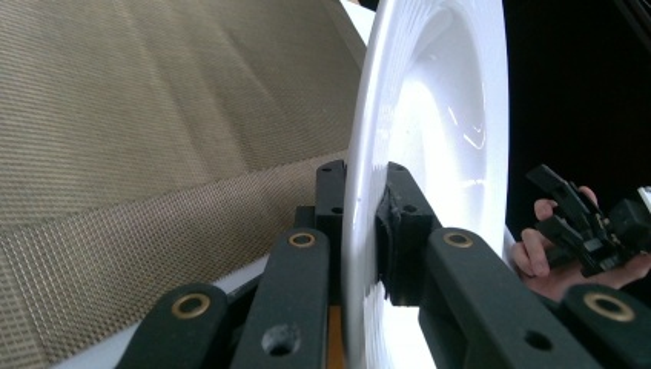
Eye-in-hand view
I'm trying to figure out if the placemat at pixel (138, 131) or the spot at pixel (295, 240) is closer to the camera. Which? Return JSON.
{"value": "spot at pixel (295, 240)"}
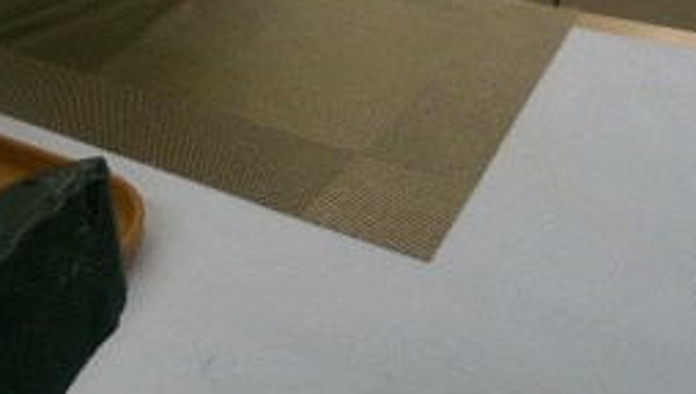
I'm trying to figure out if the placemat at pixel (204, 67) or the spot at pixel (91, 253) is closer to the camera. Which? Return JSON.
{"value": "spot at pixel (91, 253)"}
